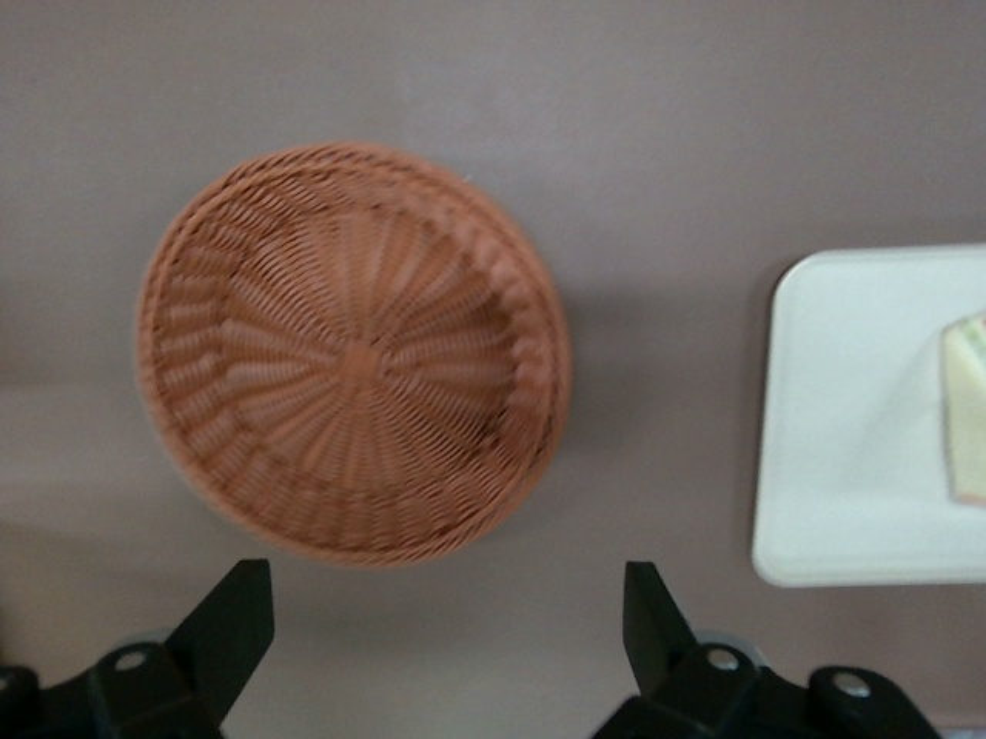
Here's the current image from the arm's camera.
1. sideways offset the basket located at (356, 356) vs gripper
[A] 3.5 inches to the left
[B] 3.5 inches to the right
[A] 3.5 inches to the left
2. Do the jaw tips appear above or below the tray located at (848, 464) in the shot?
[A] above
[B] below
[B] below
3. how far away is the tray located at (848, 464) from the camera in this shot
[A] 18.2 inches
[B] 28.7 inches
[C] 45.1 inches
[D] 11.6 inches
[A] 18.2 inches
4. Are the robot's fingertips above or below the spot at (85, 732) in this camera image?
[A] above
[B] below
[A] above
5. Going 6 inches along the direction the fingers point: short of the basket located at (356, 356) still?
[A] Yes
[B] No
[A] Yes
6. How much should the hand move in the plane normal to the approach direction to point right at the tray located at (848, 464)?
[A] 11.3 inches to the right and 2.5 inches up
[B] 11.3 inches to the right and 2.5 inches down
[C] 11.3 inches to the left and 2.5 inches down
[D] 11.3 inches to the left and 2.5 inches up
[B] 11.3 inches to the right and 2.5 inches down
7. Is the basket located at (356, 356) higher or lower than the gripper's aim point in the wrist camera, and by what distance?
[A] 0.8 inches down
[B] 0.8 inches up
[B] 0.8 inches up
